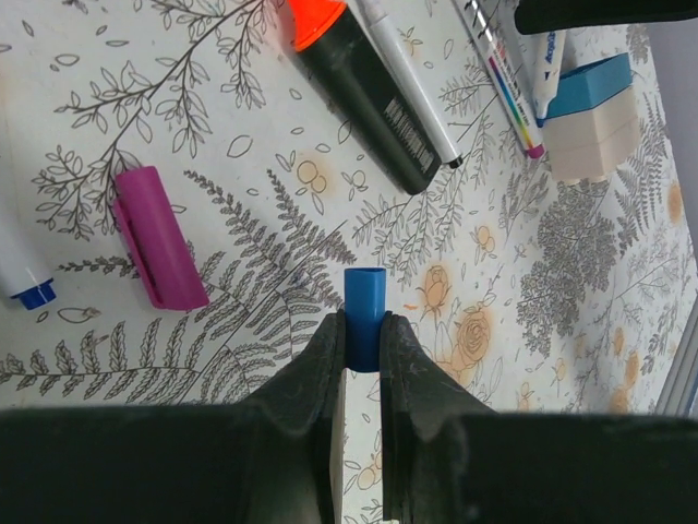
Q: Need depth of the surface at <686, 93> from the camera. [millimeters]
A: Close to 405 millimeters.
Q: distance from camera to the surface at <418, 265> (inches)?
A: Its depth is about 8.2 inches.
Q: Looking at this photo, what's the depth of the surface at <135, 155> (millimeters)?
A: About 137 millimeters.
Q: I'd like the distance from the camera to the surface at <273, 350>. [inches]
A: I'd estimate 6.5 inches.
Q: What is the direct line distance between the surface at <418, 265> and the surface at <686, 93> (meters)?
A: Roughly 0.371 meters in a straight line.
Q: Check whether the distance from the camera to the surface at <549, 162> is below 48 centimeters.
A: Yep
